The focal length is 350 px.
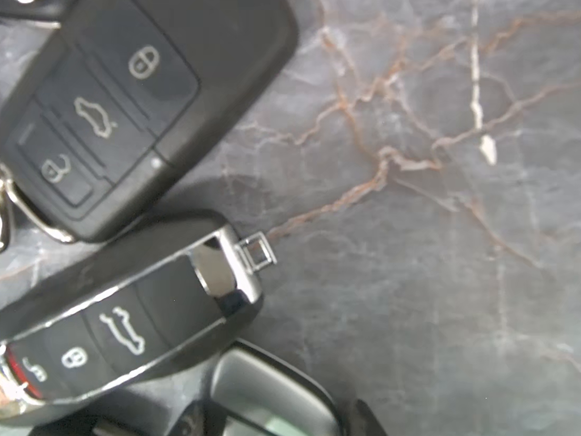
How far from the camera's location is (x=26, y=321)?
0.075m

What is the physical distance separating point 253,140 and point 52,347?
6.0 cm

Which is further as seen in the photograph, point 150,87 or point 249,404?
point 249,404

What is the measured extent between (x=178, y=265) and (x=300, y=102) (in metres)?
0.042

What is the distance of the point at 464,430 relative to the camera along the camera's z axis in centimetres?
10.0

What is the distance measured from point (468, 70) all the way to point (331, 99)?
0.099 ft

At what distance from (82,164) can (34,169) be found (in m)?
0.010

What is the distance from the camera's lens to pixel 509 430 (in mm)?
99

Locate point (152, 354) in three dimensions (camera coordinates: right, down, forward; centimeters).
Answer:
(-2.9, 2.7, 7.4)

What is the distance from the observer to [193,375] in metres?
0.097

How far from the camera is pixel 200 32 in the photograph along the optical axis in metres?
0.061

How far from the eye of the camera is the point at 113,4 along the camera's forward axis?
60mm

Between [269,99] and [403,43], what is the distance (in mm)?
31

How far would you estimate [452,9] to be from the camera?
7.5cm

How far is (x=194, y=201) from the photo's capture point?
3.33 inches

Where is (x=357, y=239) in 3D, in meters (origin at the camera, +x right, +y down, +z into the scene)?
(0.016, 0.005, 0.087)

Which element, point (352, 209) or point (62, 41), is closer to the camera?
point (62, 41)

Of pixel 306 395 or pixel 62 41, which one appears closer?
pixel 62 41

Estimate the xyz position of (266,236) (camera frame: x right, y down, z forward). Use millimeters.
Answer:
(-6, 4, 87)

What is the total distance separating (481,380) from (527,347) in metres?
0.014

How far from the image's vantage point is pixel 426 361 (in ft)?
0.311
